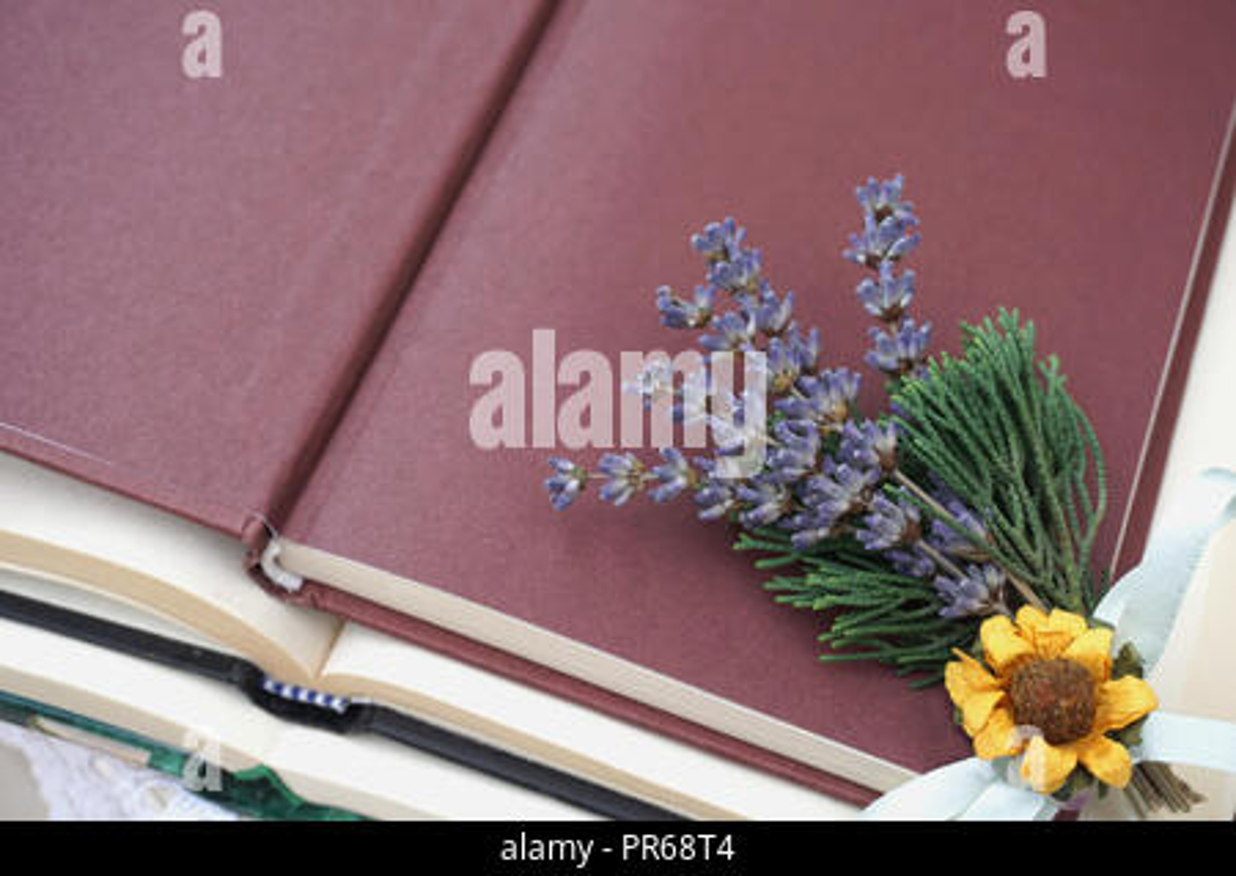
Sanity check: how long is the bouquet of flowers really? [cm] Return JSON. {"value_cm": 12.1}
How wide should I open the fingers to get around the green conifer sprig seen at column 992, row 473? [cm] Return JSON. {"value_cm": 6.1}
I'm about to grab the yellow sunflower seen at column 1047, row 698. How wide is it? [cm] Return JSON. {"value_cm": 3.1}
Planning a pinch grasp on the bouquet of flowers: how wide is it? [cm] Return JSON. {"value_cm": 5.8}
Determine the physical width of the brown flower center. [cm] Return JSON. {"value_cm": 1.4}
